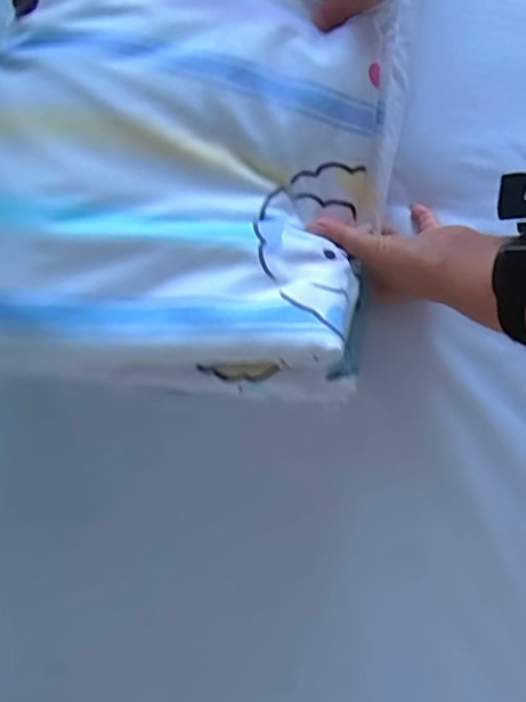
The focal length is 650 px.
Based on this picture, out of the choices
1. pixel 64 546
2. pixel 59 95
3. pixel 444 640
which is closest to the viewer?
pixel 59 95

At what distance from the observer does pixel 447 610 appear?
0.508 metres

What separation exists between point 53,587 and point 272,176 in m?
0.354

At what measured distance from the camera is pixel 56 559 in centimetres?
55.5

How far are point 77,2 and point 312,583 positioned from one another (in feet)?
1.506

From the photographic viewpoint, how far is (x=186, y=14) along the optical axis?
435mm

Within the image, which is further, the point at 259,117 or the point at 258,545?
the point at 258,545

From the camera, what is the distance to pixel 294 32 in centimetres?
43.6

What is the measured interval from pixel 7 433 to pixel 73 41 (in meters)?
0.305

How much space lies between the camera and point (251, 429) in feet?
1.838

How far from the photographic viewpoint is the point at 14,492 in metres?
0.560

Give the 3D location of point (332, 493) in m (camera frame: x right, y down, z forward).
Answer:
(0.062, 0.112, 0.548)

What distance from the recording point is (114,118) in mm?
417

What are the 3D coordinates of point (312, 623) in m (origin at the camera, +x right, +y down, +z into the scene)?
(0.043, 0.202, 0.526)

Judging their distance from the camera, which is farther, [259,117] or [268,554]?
[268,554]

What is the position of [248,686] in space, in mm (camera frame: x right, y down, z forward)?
(-4, 240, 523)

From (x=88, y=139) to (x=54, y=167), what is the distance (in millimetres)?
27

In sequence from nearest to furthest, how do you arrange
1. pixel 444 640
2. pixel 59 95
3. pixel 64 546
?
pixel 59 95
pixel 444 640
pixel 64 546

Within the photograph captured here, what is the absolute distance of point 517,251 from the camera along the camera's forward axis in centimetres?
35.5

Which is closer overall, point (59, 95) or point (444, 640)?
point (59, 95)

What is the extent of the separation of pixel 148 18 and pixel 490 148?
0.280 m

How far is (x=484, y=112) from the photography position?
498 mm

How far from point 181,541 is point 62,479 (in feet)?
0.348
